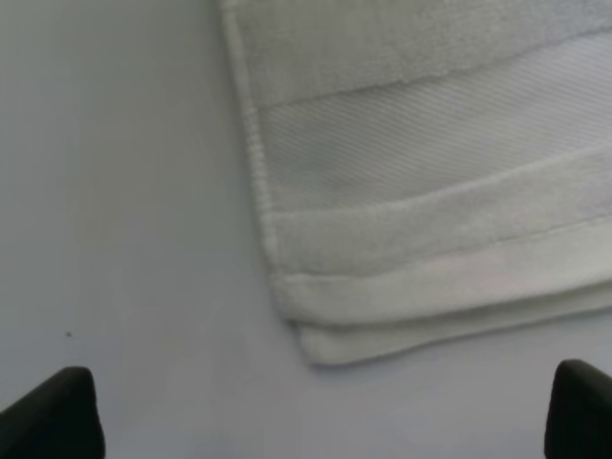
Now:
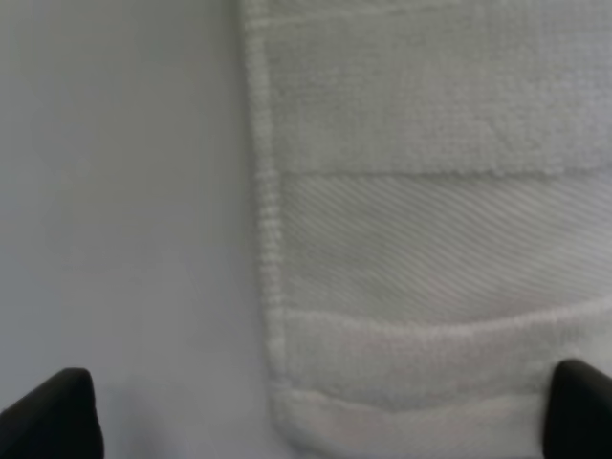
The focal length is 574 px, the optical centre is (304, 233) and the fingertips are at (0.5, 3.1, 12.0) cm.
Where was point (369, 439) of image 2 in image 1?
[347, 304]
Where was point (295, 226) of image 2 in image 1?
[272, 146]
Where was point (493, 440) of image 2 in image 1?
[439, 296]
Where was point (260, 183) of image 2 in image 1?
[244, 119]
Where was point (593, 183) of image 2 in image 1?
[471, 81]
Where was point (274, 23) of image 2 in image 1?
[241, 1]
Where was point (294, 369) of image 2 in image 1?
[285, 259]
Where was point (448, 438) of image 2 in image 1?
[404, 297]
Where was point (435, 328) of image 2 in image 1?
[380, 205]
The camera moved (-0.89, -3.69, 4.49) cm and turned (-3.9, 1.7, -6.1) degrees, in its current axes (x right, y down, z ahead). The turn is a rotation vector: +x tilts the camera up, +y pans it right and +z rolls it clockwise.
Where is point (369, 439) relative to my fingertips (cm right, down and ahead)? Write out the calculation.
Match in image 1: (347, 304)
Lens distortion: small
Corrected for the turn = (347, 304) rotated by (3.9, -1.7, 6.1) degrees = (324, 268)
Parallax in y = 268 - 439 = -171 px
Pixels from centre = 268 - 233 = 35 px
Depth = (focal length × move down - pixels from centre × move ahead) / parallax = (574 × (-3.69) - 35 × 4.49) / (-171) = (-2118.06 - 157.15) / (-171) = -2275.21 / (-171) = 13.3 cm
Right of the camera = (x - centre x) × depth / focal length = (369 - 304) × 13.3 / 574 = 1.5 cm
Down from the camera = (y - centre y) × depth / focal length = (439 - 233) × 13.3 / 574 = 4.8 cm
From the fingertips = (right, down, depth) - fingertips = (1.5, 4.8, 13.3) - (0.5, 3.1, 12.0) = (1.0, 1.7, 1.3) cm
Would closing now pinch that exact spot? no
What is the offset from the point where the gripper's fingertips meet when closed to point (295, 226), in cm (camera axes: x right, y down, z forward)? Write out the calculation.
Match in image 1: (272, 146)
Lens distortion: small
Corrected for the turn = (272, 146) rotated by (3.9, -1.7, 6.1) degrees = (266, 102)
Parallax in y = 102 - 226 = -124 px
Pixels from centre = 102 - 233 = -131 px
Depth = (focal length × move down - pixels from centre × move ahead) / parallax = (574 × (-3.69) - (-131) × 4.49) / (-124) = (-2118.06 - (-588.19)) / (-124) = -1529.87 / (-124) = 12.3 cm
Right of the camera = (x - centre x) × depth / focal length = (295 - 304) × 12.3 / 574 = -0.2 cm
Down from the camera = (y - centre y) × depth / focal length = (226 - 233) × 12.3 / 574 = -0.2 cm
From the fingertips = (right, down, depth) - fingertips = (-0.2, -0.2, 12.3) - (0.5, 3.1, 12.0) = (-0.7, -3.3, 0.3) cm
Would closing now pinch that exact spot? no
